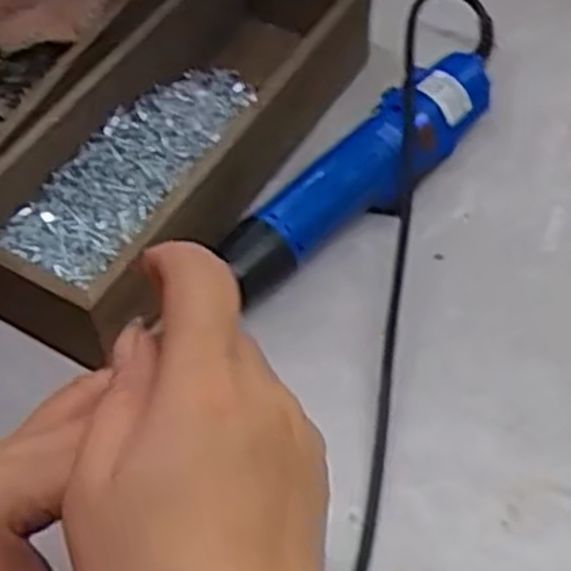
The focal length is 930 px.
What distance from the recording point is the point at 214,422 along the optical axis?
0.747 feet

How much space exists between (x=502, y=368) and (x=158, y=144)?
22.7 cm

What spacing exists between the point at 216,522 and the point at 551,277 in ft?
1.099

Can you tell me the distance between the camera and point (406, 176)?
1.753ft

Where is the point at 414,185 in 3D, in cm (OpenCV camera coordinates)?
(7.4, -5.8, 53.9)

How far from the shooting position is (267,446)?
23.6 centimetres

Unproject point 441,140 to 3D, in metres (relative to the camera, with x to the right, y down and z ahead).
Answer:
(0.091, -0.085, 0.543)

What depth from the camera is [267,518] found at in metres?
0.226

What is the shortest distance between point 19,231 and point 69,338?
68 mm

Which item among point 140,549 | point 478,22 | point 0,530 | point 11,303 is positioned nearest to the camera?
point 140,549

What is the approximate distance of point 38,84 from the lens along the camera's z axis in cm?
52.7

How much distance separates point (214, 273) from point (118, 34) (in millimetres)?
325

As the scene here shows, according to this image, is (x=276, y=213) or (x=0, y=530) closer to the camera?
(x=0, y=530)

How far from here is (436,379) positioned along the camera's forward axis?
46.8cm

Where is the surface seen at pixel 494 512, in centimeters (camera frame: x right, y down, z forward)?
(9.3, 10.1, 42.8)

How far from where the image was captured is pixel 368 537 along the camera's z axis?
423 mm

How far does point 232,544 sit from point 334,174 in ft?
1.044

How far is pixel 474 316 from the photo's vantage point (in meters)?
0.494

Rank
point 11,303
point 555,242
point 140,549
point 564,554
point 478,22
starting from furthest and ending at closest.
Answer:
point 478,22, point 555,242, point 11,303, point 564,554, point 140,549

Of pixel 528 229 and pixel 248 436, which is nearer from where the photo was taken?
pixel 248 436

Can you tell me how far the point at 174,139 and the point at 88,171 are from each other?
0.054 metres

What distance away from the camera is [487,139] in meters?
0.571

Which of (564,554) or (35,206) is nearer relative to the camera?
(564,554)
